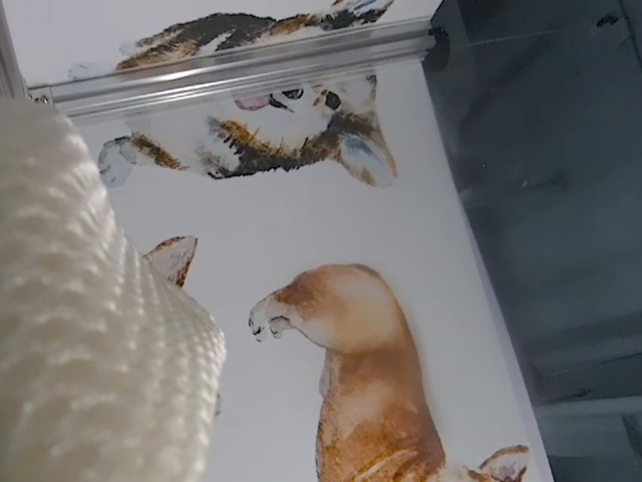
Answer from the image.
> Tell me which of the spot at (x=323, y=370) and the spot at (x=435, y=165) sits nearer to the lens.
The spot at (x=323, y=370)
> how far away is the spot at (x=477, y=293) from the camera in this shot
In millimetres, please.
835 mm
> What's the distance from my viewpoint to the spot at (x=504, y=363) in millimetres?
814 mm
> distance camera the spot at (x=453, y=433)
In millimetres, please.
763 mm
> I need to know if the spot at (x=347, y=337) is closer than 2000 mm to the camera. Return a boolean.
True
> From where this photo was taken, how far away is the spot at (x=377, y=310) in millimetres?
783 mm
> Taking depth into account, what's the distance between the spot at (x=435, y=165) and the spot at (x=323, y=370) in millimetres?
300 mm
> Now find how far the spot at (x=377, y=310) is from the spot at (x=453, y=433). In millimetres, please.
163 mm
